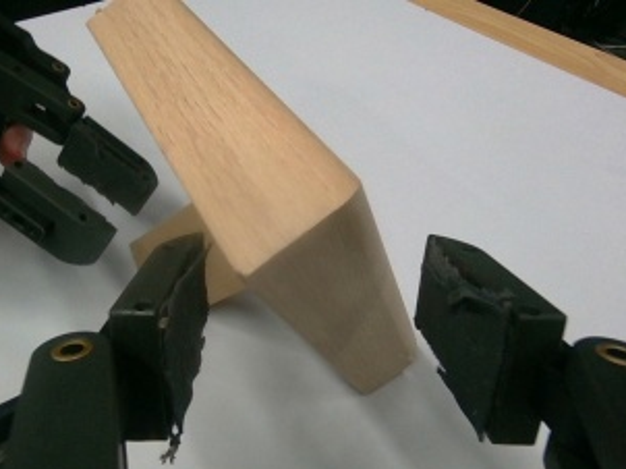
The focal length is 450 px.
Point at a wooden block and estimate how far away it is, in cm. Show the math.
Position in the image: (276, 194)
Edges: (208, 230), (311, 134)
Span in pixels = sqrt((311 - 208)^2 + (230 - 134)^2) = 141 px
Physical span ≈ 2.8 cm
Distance = focal length * physical span / span in pixels = 450 * 2.8 / 141 = 8.9 cm
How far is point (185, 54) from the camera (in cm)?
11.9
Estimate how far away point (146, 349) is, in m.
0.07
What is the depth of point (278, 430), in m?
0.17
